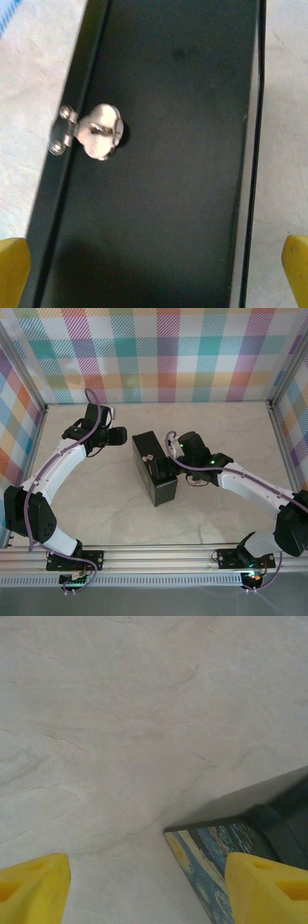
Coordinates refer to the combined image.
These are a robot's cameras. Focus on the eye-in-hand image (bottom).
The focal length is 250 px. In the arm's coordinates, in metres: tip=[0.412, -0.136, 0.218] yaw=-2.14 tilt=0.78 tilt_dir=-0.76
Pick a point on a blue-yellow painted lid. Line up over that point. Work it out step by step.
Blue-yellow painted lid: at (214, 863)
Where the gripper would land: (114, 855)
Gap right in the image ≈ 0.070 m
Gap up in the image ≈ -0.005 m
Image right, in the arm's axes = (cos(yaw), sin(yaw)) = (cos(-2.14), sin(-2.14)) = (-0.539, -0.842)
Image up, in the arm's axes = (-sin(yaw), cos(yaw)) = (0.842, -0.539)
Move = gap right · image right + gap up · image up = 0.070 · (-0.539, -0.842) + (-0.005) · (0.842, -0.539) = (-0.042, -0.056) m
Goal = tip + move = (0.412, -0.136) + (-0.042, -0.056) = (0.370, -0.192) m
Length of the move = √((-0.042)² + (-0.056)²) = 0.070 m
Lined up before the move (within 0.02 m)? 0.070 ≥ 0.02, so no
